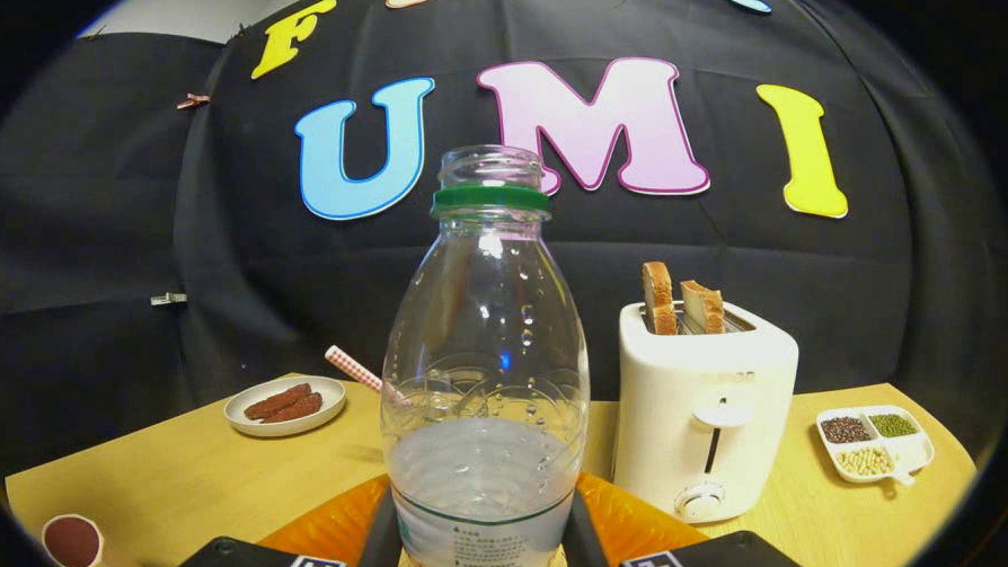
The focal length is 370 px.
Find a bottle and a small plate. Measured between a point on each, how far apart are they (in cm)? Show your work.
Bottle: at (487, 366), depth ≈ 9.2 cm
Small plate: at (326, 386), depth ≈ 55.2 cm
Gap across the image ≈ 27.6 cm
Depth gap = 55.2 - 9.2 = 46.0 cm
Distance = √(gap across the image² + depth gap²) = √(27.6² + 46.0²) = 53.6 cm
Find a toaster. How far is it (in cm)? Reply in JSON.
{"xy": [707, 383], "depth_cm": 18.3}
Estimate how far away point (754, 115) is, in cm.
37.6
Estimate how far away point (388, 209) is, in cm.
59.4
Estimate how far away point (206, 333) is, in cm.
79.1
